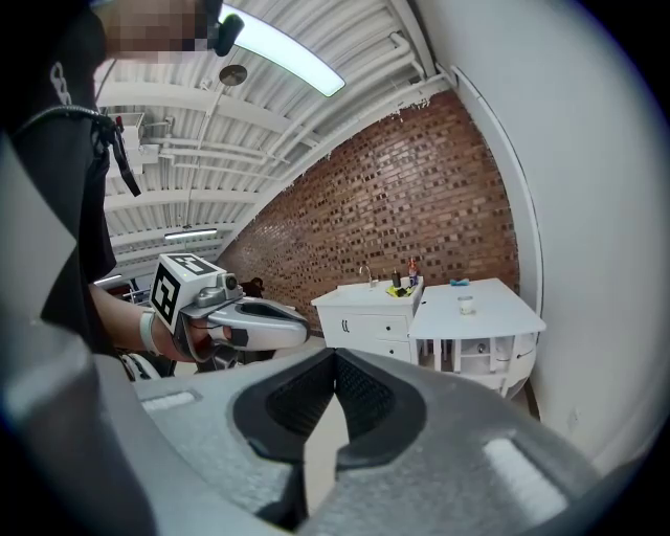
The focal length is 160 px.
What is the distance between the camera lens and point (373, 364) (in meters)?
0.081

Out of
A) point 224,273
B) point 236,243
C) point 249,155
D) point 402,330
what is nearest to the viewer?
point 224,273

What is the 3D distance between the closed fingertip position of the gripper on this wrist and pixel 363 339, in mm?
1374

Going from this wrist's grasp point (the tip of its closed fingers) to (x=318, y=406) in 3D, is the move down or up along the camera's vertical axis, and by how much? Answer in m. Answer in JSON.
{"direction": "down", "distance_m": 0.035}

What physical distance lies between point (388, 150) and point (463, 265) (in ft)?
4.183

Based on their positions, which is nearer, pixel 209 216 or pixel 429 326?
pixel 429 326

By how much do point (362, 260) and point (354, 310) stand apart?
0.620 meters

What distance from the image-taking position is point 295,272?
2.470 meters

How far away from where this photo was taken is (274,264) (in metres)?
2.813

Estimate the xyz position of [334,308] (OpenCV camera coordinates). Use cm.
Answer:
(-1.6, 34.2, 146.8)

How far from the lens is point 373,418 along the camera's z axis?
6.3 cm

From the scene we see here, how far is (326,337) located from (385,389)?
172.1cm

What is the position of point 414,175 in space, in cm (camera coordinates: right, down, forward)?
(70.3, -87.2, 122.5)

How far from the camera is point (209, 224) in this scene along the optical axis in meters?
3.423

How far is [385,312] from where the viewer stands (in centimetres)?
115.3

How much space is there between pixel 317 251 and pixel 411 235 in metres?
1.200

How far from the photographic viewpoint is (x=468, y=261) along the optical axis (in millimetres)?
1109

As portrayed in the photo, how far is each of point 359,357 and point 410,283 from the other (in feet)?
4.523

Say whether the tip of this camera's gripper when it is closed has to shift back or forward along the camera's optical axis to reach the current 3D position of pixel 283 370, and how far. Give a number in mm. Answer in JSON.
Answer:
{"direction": "back", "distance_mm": 33}

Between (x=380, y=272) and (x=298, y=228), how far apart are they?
1.337 m

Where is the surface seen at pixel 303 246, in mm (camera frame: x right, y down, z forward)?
(-478, -365, 2252)

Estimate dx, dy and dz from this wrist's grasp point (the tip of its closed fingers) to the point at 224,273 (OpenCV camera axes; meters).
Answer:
(-0.123, -0.051, 0.058)

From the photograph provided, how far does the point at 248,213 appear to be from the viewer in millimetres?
3152

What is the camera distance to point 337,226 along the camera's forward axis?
1.833 m

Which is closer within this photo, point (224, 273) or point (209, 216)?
point (224, 273)

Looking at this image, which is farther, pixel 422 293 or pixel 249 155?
pixel 249 155

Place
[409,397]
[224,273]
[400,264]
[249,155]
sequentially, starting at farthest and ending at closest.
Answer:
[249,155]
[400,264]
[224,273]
[409,397]
